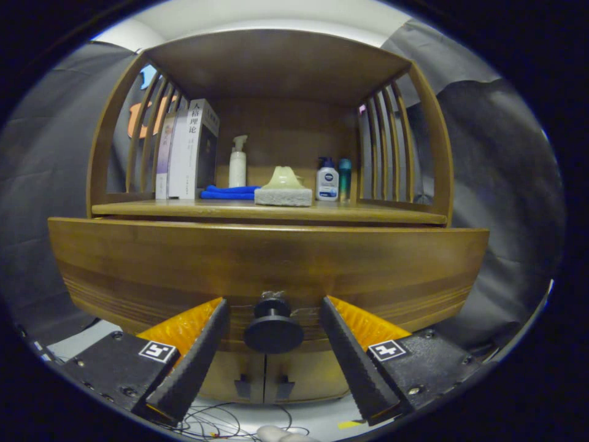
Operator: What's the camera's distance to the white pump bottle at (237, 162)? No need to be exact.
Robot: 46 cm.
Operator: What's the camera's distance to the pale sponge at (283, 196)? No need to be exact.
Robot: 22 cm.
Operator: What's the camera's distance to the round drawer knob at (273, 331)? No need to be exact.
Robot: 10 cm.
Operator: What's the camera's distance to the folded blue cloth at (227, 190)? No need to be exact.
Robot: 38 cm.
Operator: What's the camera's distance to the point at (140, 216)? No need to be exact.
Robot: 18 cm.
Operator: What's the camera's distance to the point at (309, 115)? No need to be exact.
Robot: 50 cm.
